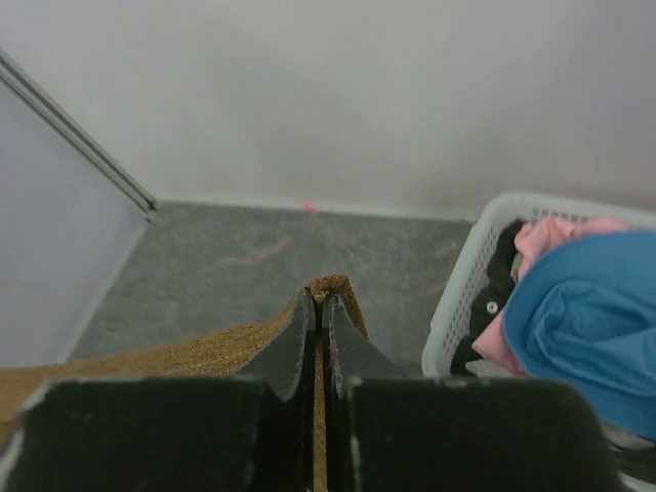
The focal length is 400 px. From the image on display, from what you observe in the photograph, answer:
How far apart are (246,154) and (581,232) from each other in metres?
0.49

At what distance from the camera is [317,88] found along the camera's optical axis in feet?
1.65

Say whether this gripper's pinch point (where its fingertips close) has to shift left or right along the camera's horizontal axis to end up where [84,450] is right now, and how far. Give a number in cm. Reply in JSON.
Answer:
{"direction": "left", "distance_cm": 1.7}

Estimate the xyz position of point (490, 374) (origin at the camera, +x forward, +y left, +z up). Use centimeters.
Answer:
(38.6, -15.9, -12.3)

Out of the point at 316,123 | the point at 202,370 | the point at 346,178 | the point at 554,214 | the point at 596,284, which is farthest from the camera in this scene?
the point at 346,178

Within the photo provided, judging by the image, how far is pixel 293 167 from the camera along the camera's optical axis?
2.146ft

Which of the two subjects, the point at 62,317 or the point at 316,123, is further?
the point at 62,317

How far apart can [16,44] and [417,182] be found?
0.64 m

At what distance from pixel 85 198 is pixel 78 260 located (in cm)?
12.5

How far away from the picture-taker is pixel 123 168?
2.707ft

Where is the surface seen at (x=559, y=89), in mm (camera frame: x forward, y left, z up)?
(409, -240, 162)

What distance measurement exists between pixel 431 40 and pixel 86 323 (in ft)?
2.42

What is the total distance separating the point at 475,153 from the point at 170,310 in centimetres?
54.7

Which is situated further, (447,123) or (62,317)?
(62,317)

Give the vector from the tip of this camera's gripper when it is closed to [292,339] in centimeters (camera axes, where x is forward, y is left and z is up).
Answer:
(-5.0, 0.6, -0.2)

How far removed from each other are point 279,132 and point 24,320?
570 mm

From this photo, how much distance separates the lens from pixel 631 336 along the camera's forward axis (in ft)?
1.17

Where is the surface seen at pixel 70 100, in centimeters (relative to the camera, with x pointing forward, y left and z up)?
(67.8, 43.8, 25.0)

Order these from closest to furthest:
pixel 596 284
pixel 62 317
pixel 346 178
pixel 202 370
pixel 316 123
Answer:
pixel 202 370 < pixel 596 284 < pixel 316 123 < pixel 346 178 < pixel 62 317

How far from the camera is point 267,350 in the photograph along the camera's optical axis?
0.09 metres

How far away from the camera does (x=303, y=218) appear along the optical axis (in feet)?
2.34

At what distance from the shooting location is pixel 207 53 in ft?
1.67

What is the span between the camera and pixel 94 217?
81.3cm

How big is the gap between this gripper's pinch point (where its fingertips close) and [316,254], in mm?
513

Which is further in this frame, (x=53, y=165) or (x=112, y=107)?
(x=53, y=165)

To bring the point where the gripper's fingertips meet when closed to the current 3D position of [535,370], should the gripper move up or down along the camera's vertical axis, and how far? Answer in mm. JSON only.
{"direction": "down", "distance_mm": 100}

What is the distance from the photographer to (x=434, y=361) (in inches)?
16.10
